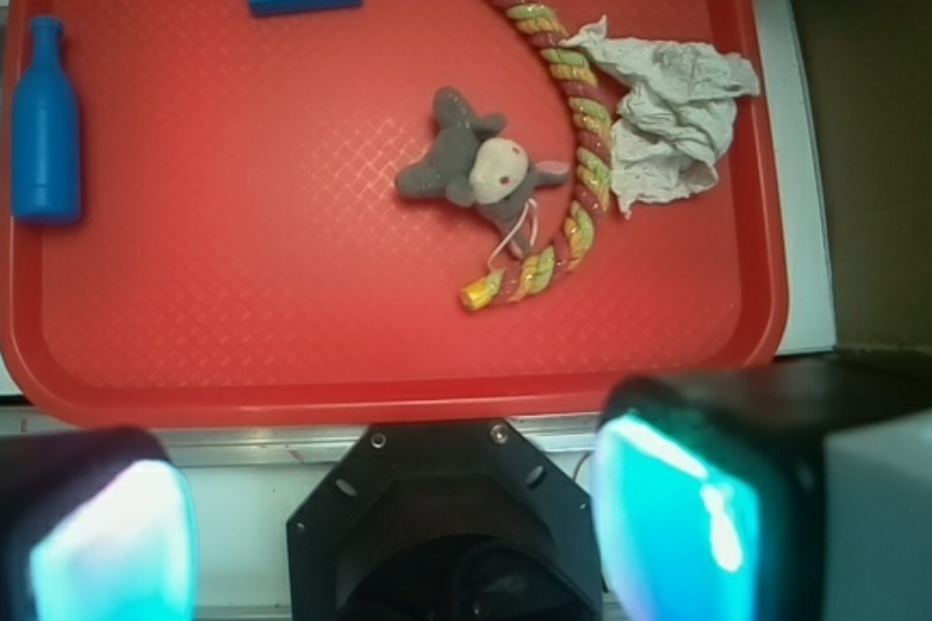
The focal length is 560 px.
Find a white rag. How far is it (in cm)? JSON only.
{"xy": [666, 112], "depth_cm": 28.8}
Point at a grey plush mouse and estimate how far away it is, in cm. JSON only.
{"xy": [477, 163], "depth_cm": 26.2}
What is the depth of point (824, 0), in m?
0.289
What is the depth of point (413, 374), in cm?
29.3
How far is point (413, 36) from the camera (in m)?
0.305
